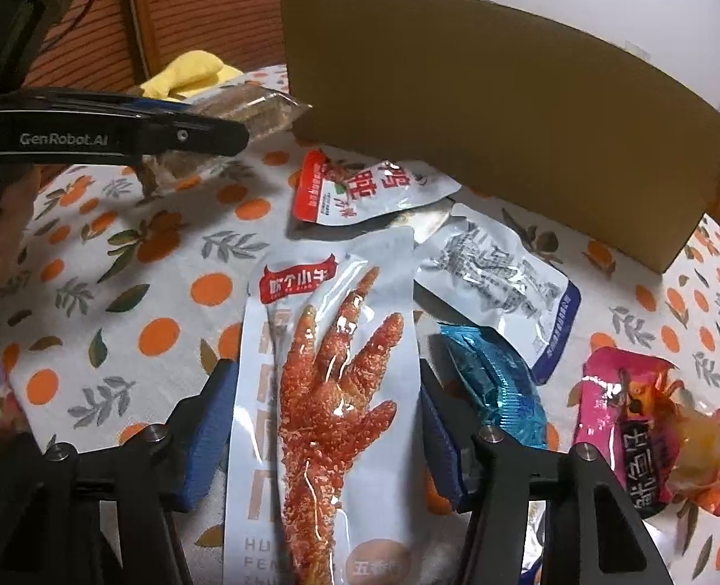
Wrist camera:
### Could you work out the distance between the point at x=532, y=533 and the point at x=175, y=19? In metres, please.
Roughly 0.999 metres

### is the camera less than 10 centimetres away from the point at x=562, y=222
No

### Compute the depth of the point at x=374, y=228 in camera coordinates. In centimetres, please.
Roughly 17.2 centimetres

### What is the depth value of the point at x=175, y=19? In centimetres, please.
Roughly 54.4 centimetres

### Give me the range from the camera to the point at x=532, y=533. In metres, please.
Roughly 0.089 metres

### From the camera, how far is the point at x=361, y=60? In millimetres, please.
Roughly 178 millimetres

